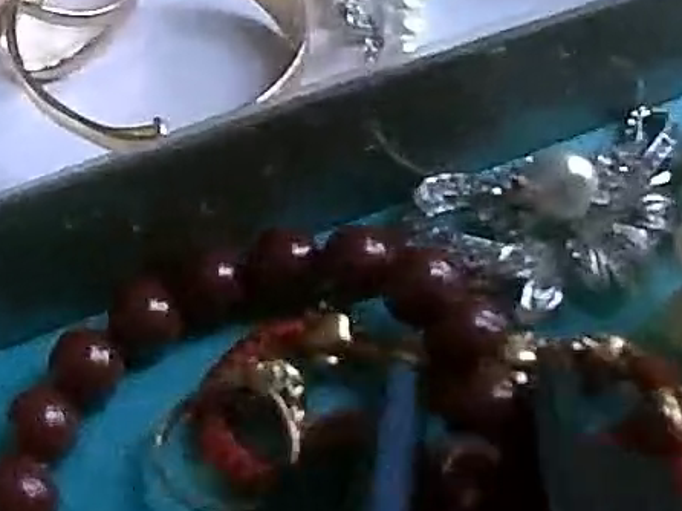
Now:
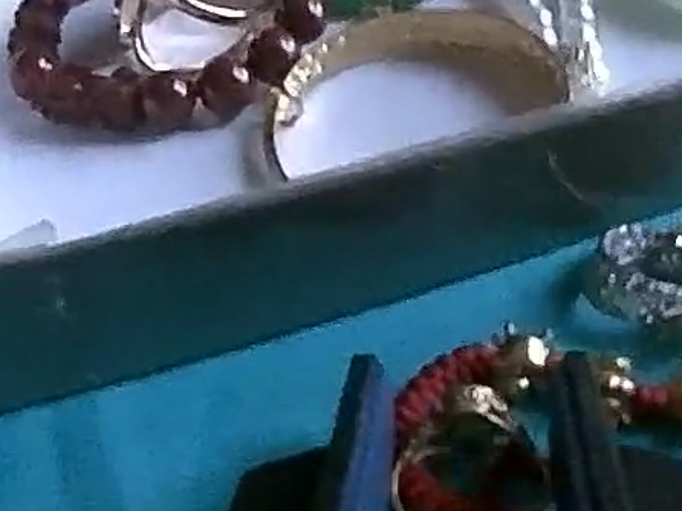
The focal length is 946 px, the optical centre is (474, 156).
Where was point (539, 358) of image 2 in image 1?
[346, 333]
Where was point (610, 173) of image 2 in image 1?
[433, 127]
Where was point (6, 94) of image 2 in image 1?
out of view
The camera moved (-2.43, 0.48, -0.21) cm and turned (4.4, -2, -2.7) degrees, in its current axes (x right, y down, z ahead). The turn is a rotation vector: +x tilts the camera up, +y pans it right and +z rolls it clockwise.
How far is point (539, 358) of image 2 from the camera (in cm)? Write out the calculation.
In image 1: (346, 333)
Lens distortion: small
With the camera's turn undone = (346, 333) rotated by (-4.4, 2, 2.7) degrees = (368, 403)
Disparity in x = 368 - 539 = -171 px
Pixels from centre = 368 - 474 = -106 px
Depth = (focal length * move right - pixels from centre * move ahead) / disparity = (946 * (-2.43) - (-106) * (-0.21)) / (-171) = (-2298.78 - 22.26) / (-171) = -2321.04 / (-171) = 13.6 cm
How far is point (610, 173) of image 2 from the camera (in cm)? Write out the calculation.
In image 1: (433, 127)
Lens distortion: small
With the camera's turn undone = (433, 127) rotated by (-4.4, 2, 2.7) degrees = (466, 199)
Disparity in x = 466 - 610 = -144 px
Pixels from centre = 466 - 474 = -8 px
Depth = (focal length * move right - pixels from centre * move ahead) / disparity = (946 * (-2.43) - (-8) * (-0.21)) / (-144) = (-2298.78 - 1.68) / (-144) = -2300.46 / (-144) = 16.0 cm
